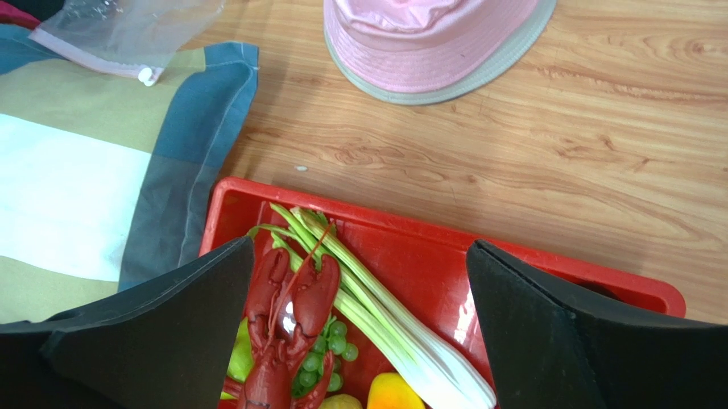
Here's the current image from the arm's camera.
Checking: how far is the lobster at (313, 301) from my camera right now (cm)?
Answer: Approx. 37.6cm.
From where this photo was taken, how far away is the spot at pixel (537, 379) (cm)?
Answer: Approx. 8.9cm.
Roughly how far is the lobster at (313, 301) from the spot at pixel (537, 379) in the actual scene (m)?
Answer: Approx. 0.306m.
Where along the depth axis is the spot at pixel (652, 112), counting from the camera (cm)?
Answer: Approx. 36.9cm.
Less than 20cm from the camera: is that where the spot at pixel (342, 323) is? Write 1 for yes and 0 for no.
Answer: 0
